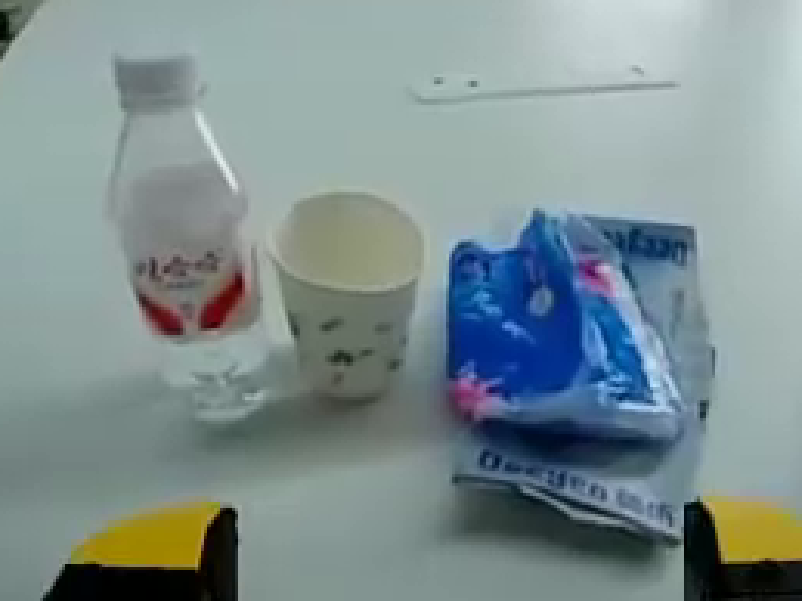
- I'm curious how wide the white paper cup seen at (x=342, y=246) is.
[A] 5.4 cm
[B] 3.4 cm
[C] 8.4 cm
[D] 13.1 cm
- [A]
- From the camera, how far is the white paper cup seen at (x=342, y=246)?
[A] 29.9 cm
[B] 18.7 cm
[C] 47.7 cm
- [A]
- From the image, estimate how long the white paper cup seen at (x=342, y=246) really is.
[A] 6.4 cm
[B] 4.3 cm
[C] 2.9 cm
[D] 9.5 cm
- [D]
